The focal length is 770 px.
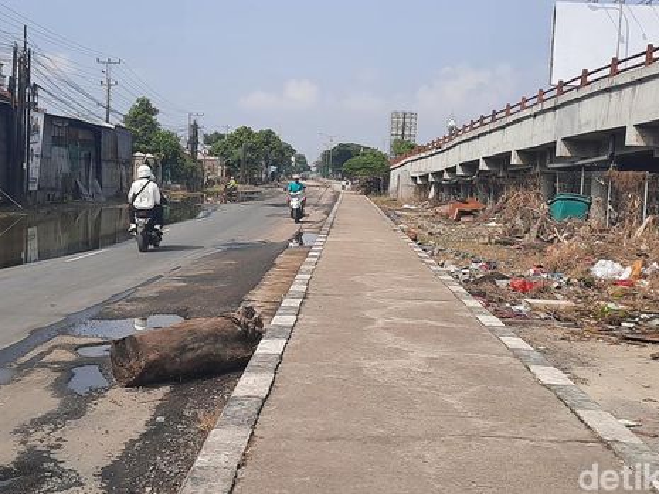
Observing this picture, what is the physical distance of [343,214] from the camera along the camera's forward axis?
113 ft

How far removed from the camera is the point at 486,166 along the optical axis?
125 ft

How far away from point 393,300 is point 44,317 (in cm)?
433

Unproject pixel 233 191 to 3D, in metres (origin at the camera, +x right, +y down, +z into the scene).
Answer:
(-6.58, -3.77, 52.30)

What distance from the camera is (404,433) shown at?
15.4 feet

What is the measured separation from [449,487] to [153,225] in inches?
562

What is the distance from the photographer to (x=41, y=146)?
38.3 meters

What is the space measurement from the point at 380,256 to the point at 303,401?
34.5 ft

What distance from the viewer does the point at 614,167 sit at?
22.4 metres

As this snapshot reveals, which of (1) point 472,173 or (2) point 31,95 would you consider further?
(1) point 472,173

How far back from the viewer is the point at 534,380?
6.16 metres

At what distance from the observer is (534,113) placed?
2838 cm

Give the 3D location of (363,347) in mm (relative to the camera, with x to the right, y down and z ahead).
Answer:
(310, 922, 7082)

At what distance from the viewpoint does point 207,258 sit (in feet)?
52.8

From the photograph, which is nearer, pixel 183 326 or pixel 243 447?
pixel 243 447

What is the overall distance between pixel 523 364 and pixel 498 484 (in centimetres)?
284

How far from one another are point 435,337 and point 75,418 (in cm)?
364

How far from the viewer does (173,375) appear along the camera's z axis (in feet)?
21.3

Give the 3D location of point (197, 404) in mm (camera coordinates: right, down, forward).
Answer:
(-1021, 1219, 5926)

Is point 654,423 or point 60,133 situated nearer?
point 654,423

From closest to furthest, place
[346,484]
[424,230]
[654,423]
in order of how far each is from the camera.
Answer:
[346,484], [654,423], [424,230]

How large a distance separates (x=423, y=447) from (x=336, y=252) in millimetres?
11867

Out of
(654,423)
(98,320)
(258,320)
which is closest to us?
(654,423)
